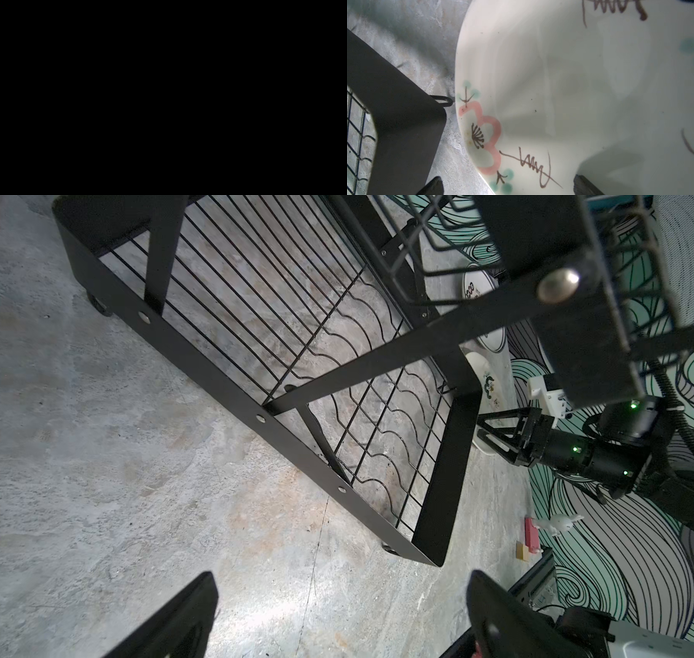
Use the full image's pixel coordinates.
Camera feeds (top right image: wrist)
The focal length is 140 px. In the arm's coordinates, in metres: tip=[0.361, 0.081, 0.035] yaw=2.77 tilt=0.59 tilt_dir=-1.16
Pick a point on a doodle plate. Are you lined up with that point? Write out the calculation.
Doodle plate: at (584, 77)
Going straight down, the gripper lands at: (516, 169)
Error right in the picture ≈ 0.046 m
Error up in the picture ≈ 0.066 m
Picture right, in the arm's axes = (cos(yaw), sin(yaw)) = (cos(2.77), sin(2.77)) = (-0.932, 0.363)
Picture up, in the arm's axes = (-sin(yaw), cos(yaw)) = (-0.363, -0.932)
Move = error right * picture right + error up * picture up = 0.046 * (-0.932, 0.363) + 0.066 * (-0.363, -0.932) = (-0.067, -0.045) m
Target = tip + move = (0.361, 0.081) + (-0.067, -0.045) = (0.294, 0.036) m
Length of the move = sqrt((-0.067)^2 + (-0.045)^2) = 0.081 m
Lined up (within 0.02 m)? 0.081 >= 0.02, so no
